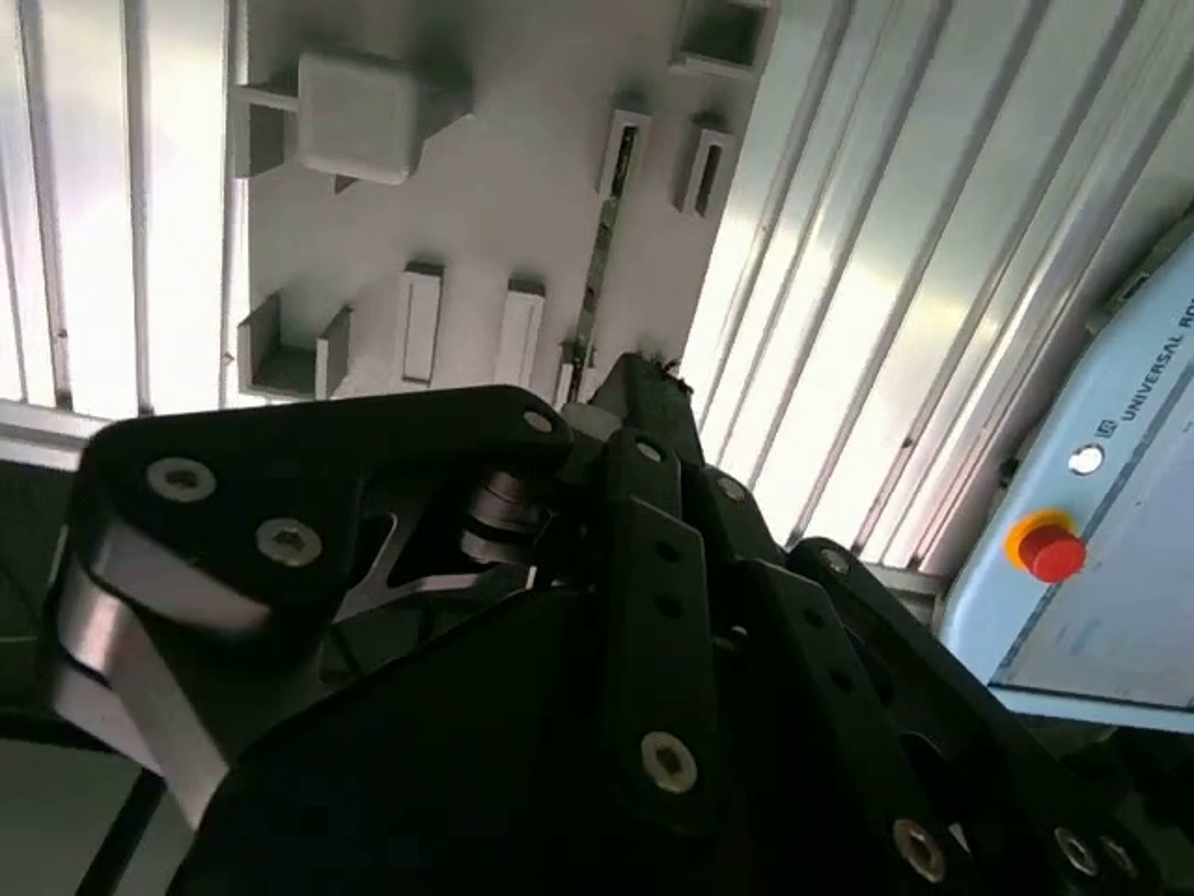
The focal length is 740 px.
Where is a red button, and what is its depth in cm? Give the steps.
Position in the image: (1051, 551)
Endpoints: (1028, 569), (1077, 536)
Apparent span = sqrt((1077 - 1028)^2 + (569 - 536)^2) = 59 px
True span ≈ 2.8 cm
Distance from the camera = focal length * true span / apparent span = 740 * 2.8 / 59 = 35.1 cm
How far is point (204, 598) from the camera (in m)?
0.066
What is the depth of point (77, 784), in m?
1.495
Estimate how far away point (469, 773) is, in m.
0.062
